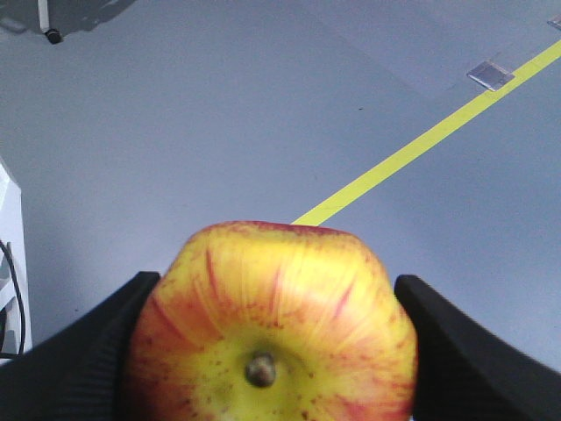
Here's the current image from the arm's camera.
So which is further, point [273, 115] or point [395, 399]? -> point [273, 115]
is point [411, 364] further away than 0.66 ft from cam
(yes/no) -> no
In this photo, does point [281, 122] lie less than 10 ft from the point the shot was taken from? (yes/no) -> yes
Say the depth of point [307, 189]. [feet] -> 4.4 ft
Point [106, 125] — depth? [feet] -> 5.1 ft
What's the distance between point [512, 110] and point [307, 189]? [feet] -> 2.5 ft
